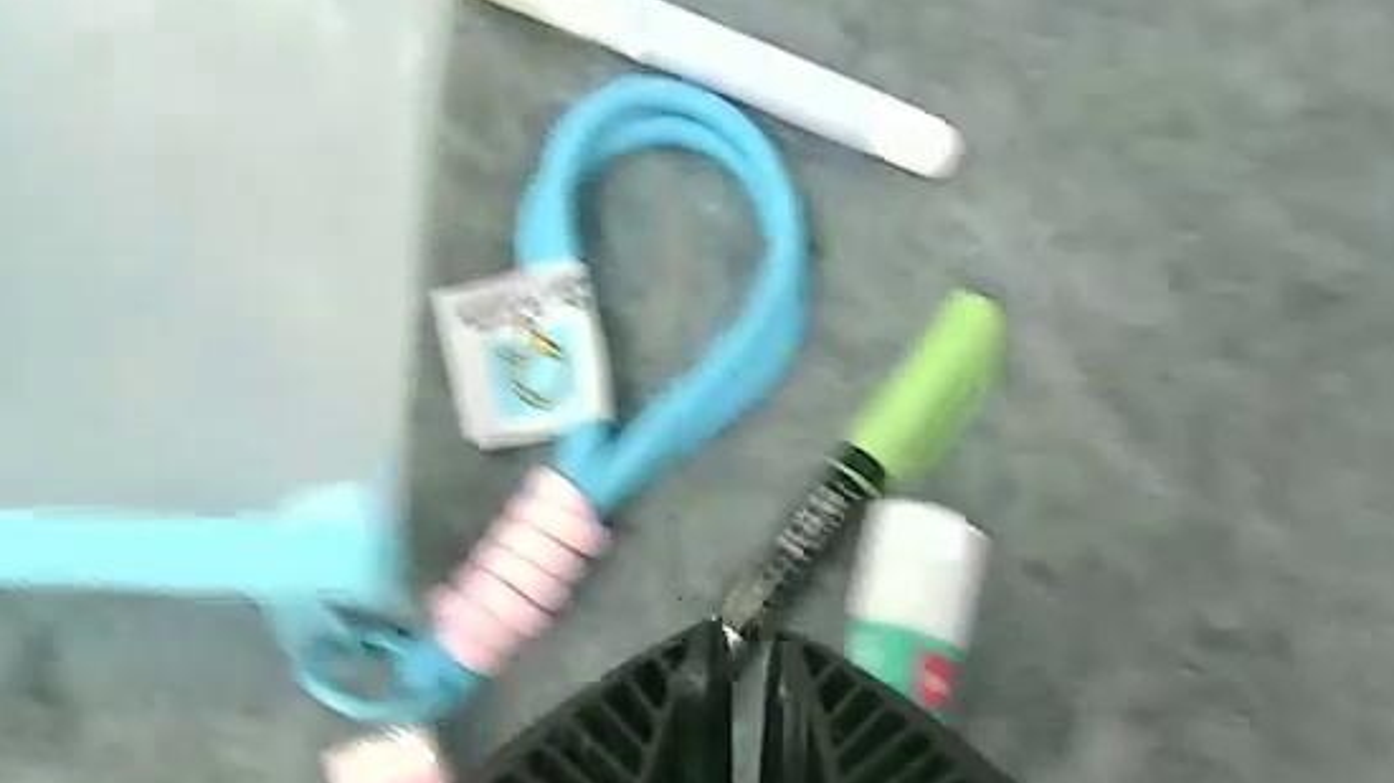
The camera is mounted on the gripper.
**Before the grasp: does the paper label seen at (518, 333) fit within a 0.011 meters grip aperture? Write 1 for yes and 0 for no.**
0

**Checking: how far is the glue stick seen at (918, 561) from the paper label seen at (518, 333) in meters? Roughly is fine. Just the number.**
0.09

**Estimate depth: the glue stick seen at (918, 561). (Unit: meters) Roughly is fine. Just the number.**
0.20

